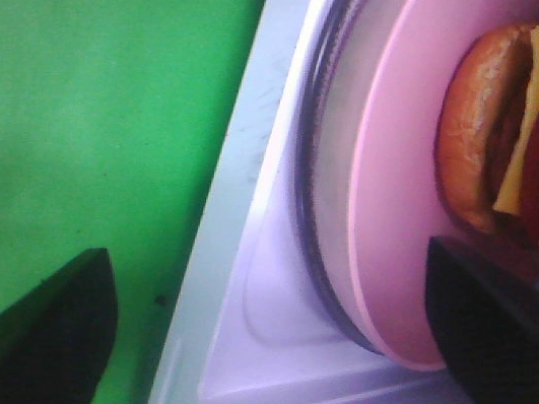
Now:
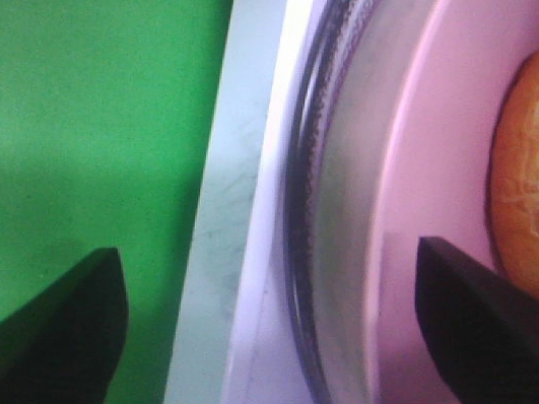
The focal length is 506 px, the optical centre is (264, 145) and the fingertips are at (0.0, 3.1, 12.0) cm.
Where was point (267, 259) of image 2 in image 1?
[285, 141]
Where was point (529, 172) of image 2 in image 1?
[468, 113]
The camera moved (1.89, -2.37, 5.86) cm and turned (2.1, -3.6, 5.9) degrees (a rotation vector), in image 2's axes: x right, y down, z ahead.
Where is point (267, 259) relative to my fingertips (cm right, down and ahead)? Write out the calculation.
Same point in image 1: (285, 141)
Lens distortion: small
Without the rotation = (285, 141) rotated by (-2.1, 3.6, -5.9) degrees = (317, 156)
Parallax in y = 156 - 259 = -103 px
Pixels from centre = 156 - 145 = 11 px
Depth = (focal length * move down - pixels from centre * move ahead) / parallax = (506 * (-2.37) - 11 * 5.86) / (-103) = (-1199.22 - 64.46) / (-103) = -1263.68 / (-103) = 12.3 cm
Right of the camera = (x - centre x) * depth / focal length = (267 - 264) * 12.3 / 506 = 0.1 cm
Down from the camera = (y - centre y) * depth / focal length = (259 - 145) * 12.3 / 506 = 2.8 cm
From the fingertips = (right, down, depth) - fingertips = (0.1, 2.8, 12.3) - (0.0, 3.1, 12.0) = (0.1, -0.3, 0.3) cm
If I closed now, would that point be between the fingertips? yes
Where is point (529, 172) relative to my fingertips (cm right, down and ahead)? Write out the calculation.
Same point in image 1: (468, 113)
Lens distortion: small
Without the rotation = (468, 113) rotated by (-2.1, 3.6, -5.9) degrees = (502, 108)
Parallax in y = 108 - 172 = -64 px
Pixels from centre = 108 - 145 = -37 px
Depth = (focal length * move down - pixels from centre * move ahead) / parallax = (506 * (-2.37) - (-37) * 5.86) / (-64) = (-1199.22 - (-216.82)) / (-64) = -982.4 / (-64) = 15.3 cm
Right of the camera = (x - centre x) * depth / focal length = (529 - 264) * 15.3 / 506 = 8.0 cm
Down from the camera = (y - centre y) * depth / focal length = (172 - 145) * 15.3 / 506 = 0.8 cm
From the fingertips = (right, down, depth) - fingertips = (8.0, 0.8, 15.3) - (0.0, 3.1, 12.0) = (8.0, -2.3, 3.3) cm
If I closed now, would that point be between the fingertips? no
